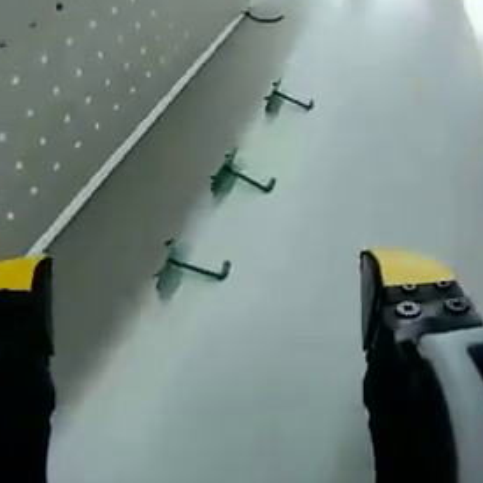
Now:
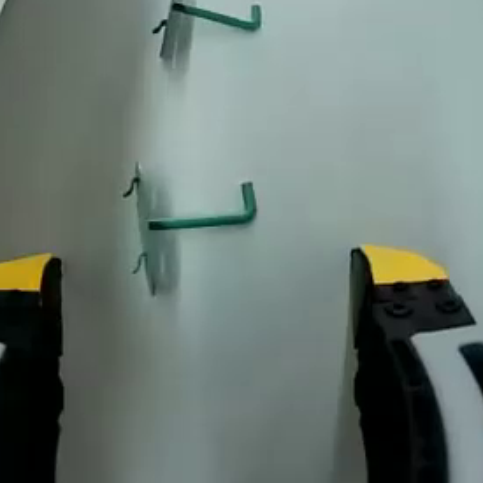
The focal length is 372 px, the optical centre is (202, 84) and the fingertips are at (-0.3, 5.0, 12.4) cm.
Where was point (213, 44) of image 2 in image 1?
[242, 196]
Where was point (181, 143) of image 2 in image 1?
[203, 239]
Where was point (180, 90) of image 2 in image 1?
[213, 212]
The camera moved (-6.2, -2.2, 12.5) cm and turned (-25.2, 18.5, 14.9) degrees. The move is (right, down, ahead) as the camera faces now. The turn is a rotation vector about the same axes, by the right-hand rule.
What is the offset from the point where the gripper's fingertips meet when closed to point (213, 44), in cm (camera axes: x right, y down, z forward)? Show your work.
Match in image 1: (242, 196)
Lens distortion: small
Without the rotation = (242, 196) rotated by (25.2, -18.5, -14.9) degrees = (126, 32)
Parallax in x = 126 - 213 = -87 px
Pixels from centre = 126 - 202 = -76 px
Depth = (focal length * move right - pixels from centre * move ahead) / parallax = (372 * (-6.2) - (-76) * 12.5) / (-87) = (-2306.4 - (-950)) / (-87) = -1356.4 / (-87) = 15.6 cm
Right of the camera = (x - centre x) * depth / focal length = (213 - 202) * 15.6 / 372 = 0.5 cm
Down from the camera = (y - centre y) * depth / focal length = (44 - 84) * 15.6 / 372 = -1.7 cm
Offset = (right, down, depth) - fingertips = (0.5, -1.7, 15.6) - (-0.3, 5.0, 12.4) = (0.8, -6.7, 3.2) cm
Would the fingertips close on that exact spot? no
